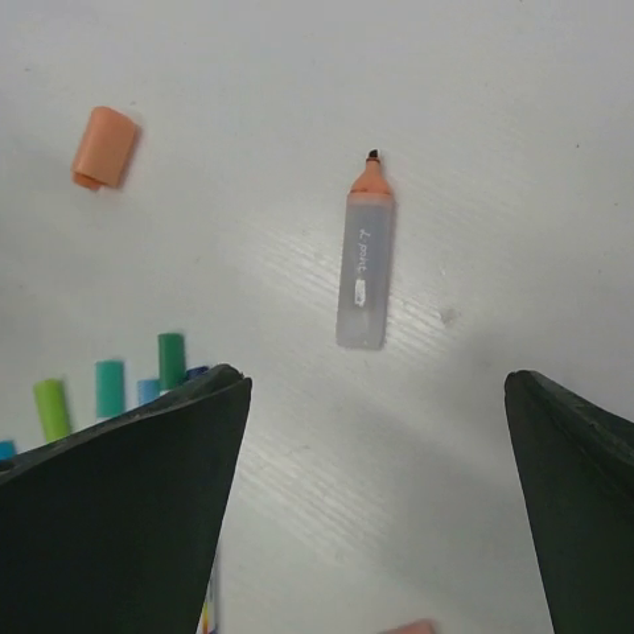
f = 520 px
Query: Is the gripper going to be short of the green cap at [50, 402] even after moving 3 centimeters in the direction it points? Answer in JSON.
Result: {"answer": true}
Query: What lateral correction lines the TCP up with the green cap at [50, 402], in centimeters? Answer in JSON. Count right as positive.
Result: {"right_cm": -18.0}
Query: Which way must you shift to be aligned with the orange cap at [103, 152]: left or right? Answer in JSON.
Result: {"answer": "left"}
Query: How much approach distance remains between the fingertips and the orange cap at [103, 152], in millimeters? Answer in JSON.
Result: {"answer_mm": 166}
